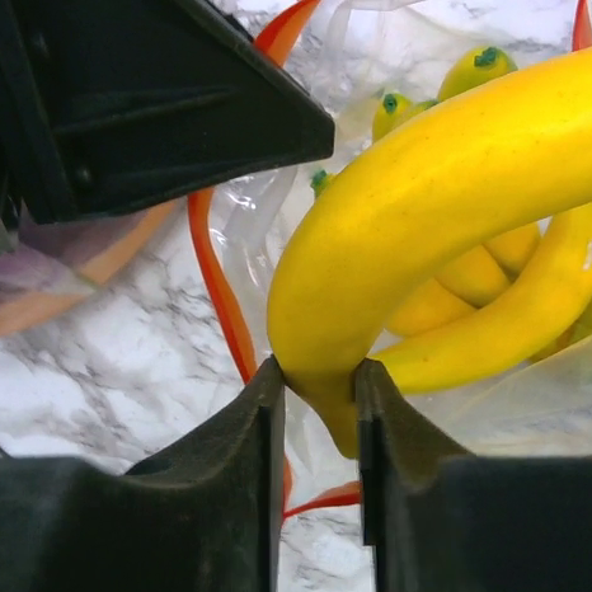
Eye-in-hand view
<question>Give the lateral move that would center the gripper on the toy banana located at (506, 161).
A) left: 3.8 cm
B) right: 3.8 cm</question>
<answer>B</answer>
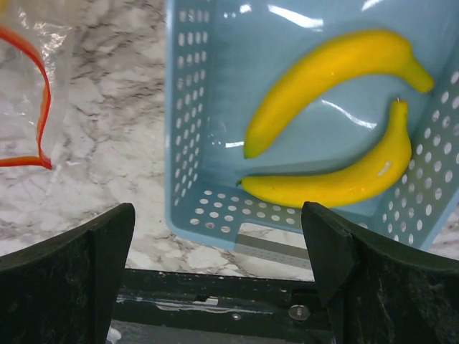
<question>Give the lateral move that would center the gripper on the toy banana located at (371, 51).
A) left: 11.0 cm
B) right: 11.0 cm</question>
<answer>B</answer>
